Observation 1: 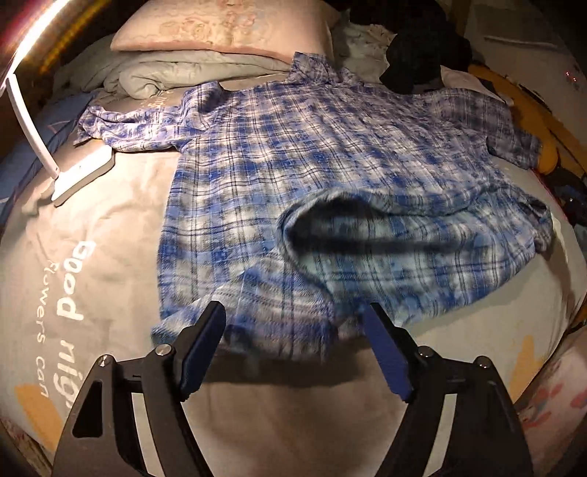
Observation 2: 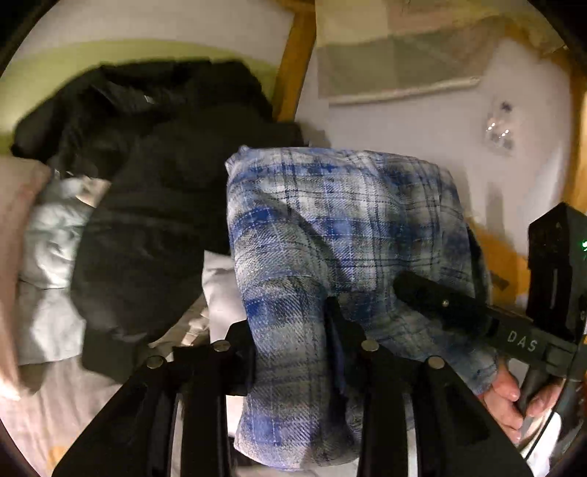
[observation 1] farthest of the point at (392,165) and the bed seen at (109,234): The point at (392,165).
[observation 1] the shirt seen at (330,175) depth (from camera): 0.231 meters.
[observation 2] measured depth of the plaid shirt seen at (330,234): 0.126 meters.
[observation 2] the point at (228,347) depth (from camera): 0.075 meters.
